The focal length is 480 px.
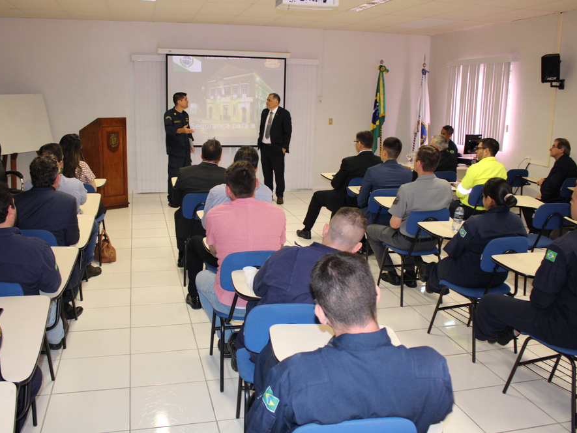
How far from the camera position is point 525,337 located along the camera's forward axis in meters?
3.83

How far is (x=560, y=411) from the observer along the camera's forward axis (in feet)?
9.42

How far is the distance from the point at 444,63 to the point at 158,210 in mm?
6089

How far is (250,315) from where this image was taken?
216 centimetres

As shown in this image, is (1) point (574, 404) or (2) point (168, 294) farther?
(2) point (168, 294)

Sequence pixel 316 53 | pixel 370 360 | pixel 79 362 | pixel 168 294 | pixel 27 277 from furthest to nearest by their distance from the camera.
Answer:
pixel 316 53 > pixel 168 294 > pixel 79 362 > pixel 27 277 > pixel 370 360

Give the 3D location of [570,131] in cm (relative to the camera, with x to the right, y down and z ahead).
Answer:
(392, -118, 673)

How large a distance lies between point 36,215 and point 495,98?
285 inches

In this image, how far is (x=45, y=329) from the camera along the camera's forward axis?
2160 millimetres

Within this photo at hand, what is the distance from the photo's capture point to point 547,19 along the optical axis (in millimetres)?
6972

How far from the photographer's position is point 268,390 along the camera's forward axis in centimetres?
139

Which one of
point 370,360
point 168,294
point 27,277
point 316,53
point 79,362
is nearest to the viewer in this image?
point 370,360

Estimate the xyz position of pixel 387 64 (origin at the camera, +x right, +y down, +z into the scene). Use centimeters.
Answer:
(197, -302, 962)

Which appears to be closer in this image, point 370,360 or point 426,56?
point 370,360

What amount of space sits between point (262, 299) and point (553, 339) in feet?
5.49

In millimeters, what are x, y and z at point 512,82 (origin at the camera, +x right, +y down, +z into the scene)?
(3569, -2132, 7710)

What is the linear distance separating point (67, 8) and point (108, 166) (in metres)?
2.32

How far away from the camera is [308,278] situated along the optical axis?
223 cm

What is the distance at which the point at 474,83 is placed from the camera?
851 cm

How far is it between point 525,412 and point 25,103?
310 inches

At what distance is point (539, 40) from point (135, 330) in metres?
6.91

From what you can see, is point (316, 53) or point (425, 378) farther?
point (316, 53)

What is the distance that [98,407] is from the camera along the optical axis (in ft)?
9.00
